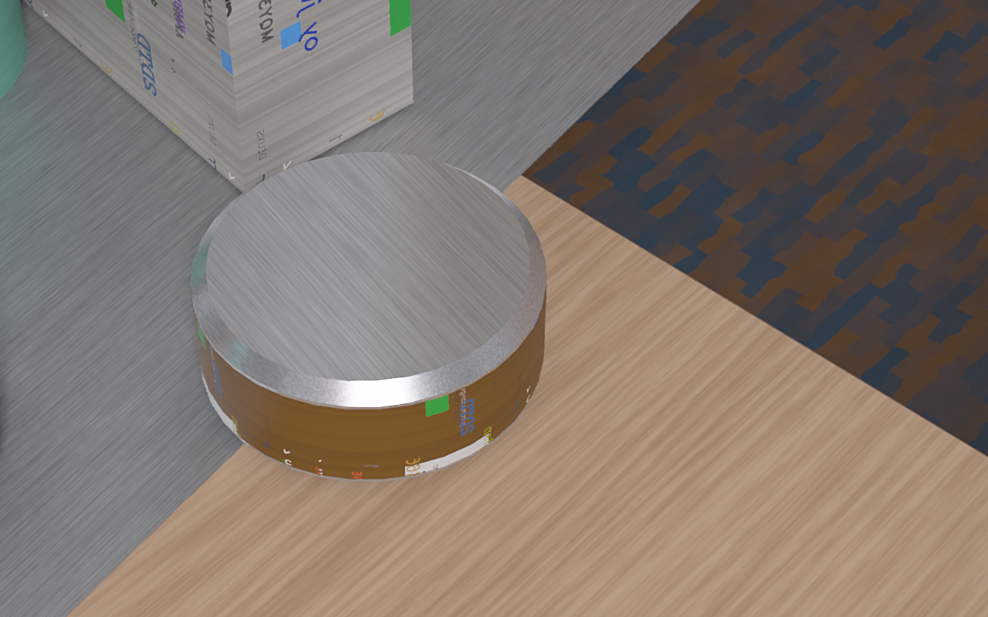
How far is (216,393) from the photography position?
503mm

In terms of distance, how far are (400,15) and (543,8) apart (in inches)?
2.76

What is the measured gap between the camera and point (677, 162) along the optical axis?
183.6 cm

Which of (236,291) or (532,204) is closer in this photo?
(236,291)

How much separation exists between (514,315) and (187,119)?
13.1 centimetres

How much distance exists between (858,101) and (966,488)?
1.427m

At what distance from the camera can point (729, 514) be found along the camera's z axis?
0.496 metres

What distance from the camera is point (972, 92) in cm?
190.4

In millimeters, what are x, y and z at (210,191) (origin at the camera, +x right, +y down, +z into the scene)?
(-76, -31, 570)

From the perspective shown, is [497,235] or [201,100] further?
[201,100]

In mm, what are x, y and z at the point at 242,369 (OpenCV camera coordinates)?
(-57, 14, 483)

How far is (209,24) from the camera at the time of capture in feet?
1.750

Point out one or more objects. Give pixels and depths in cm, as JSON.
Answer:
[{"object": "can", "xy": [370, 315], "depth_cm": 49.0}]

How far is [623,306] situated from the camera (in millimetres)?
542

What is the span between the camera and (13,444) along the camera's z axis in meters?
0.508

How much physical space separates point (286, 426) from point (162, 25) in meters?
0.129

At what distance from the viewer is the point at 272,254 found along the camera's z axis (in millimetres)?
504

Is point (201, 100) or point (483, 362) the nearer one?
point (483, 362)
